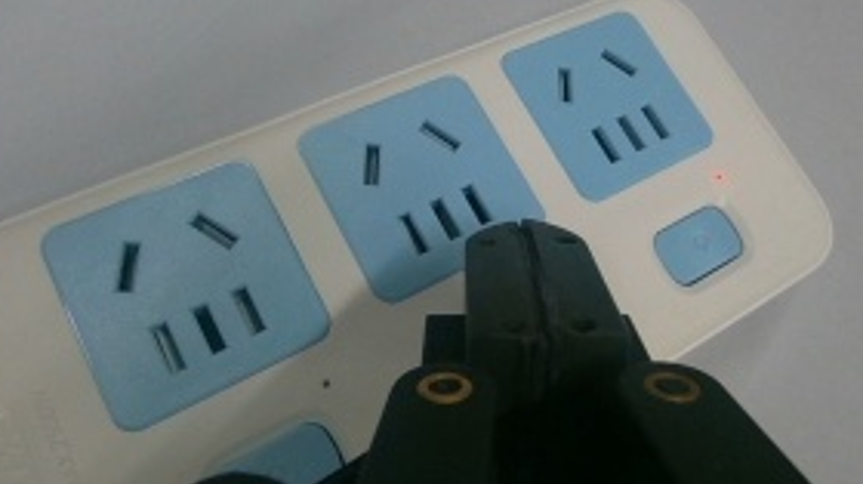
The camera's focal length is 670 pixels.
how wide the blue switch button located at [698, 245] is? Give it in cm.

1.1 centimetres

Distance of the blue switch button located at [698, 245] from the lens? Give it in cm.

12.6 centimetres

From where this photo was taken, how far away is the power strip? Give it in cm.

10.1 centimetres

